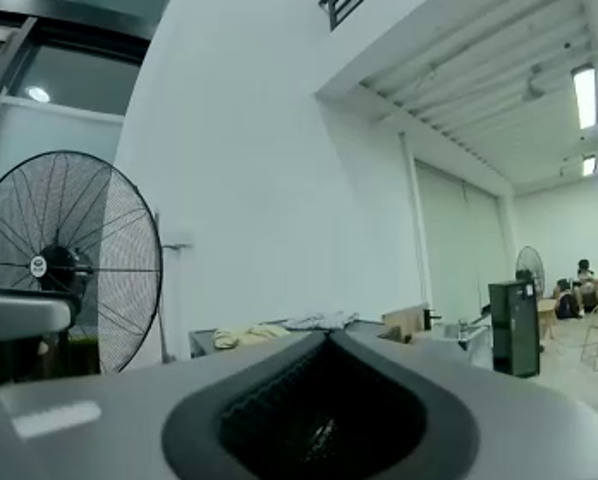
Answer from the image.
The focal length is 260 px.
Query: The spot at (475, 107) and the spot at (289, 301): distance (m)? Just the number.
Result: 2.65
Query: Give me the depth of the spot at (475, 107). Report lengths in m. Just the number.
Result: 2.15
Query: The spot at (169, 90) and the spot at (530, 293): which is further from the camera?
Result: spot at (530, 293)
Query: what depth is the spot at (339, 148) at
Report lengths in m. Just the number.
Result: 1.89
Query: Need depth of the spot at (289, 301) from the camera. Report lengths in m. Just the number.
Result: 1.50
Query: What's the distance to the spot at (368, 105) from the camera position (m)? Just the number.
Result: 2.04
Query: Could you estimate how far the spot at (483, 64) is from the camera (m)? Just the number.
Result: 1.55
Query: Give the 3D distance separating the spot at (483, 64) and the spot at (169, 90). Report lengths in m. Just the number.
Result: 2.37
